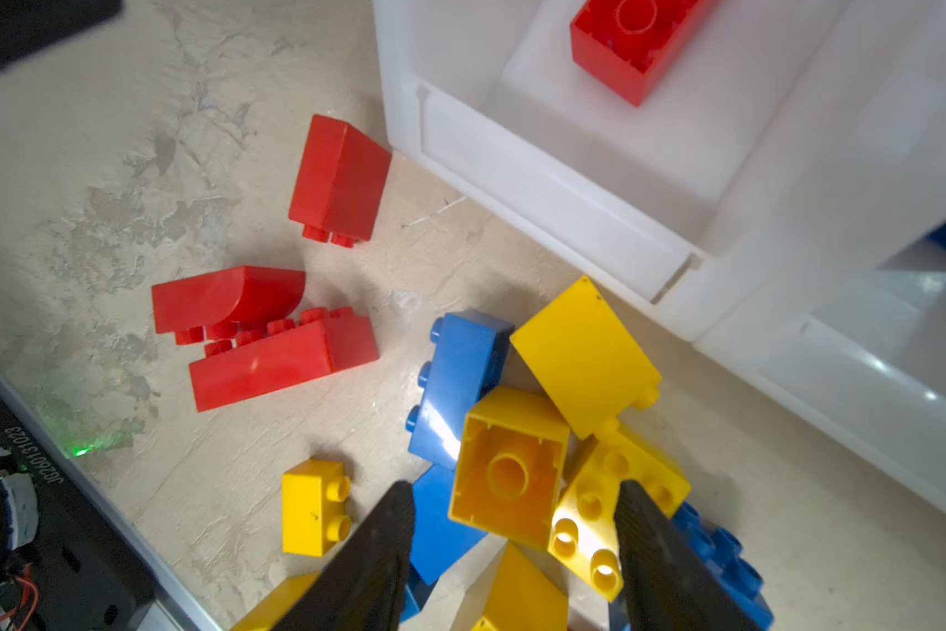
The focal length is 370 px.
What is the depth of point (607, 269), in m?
0.113
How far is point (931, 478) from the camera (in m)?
0.096
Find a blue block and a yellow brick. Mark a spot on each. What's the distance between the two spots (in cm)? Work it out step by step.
Blue block: at (472, 337), depth ≈ 12.7 cm
Yellow brick: at (596, 374), depth ≈ 11.8 cm
Difference in the image plane ≈ 4.2 cm
Depth difference = 12.7 - 11.8 = 0.9 cm
Straight-line distance = √(difference in the image plane² + depth difference²) = √(4.2² + 0.9²) = 4.3 cm
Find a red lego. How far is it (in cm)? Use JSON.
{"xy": [644, 11], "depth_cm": 12.4}
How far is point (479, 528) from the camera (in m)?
0.114
